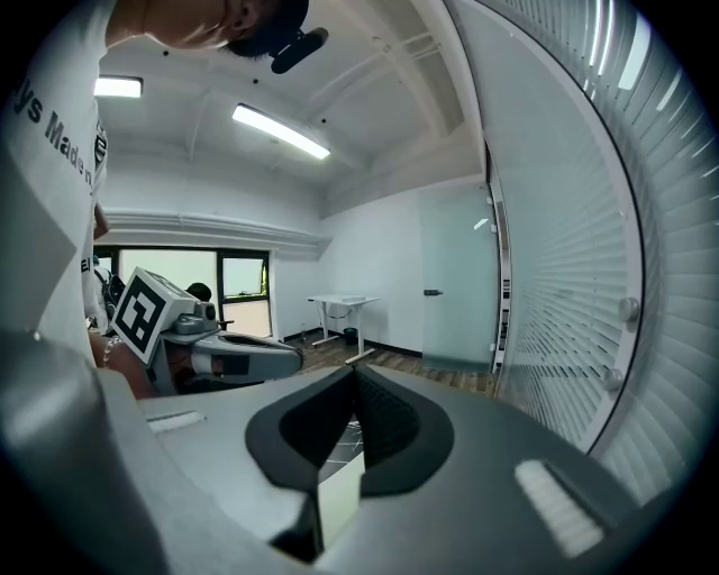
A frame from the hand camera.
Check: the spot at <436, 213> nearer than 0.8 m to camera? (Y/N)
N
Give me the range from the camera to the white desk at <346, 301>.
2.11 m
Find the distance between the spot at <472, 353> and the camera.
1.71 m
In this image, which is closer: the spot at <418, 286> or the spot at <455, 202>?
the spot at <455, 202>
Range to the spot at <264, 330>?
3.00 m
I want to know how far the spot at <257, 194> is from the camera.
2.41 m
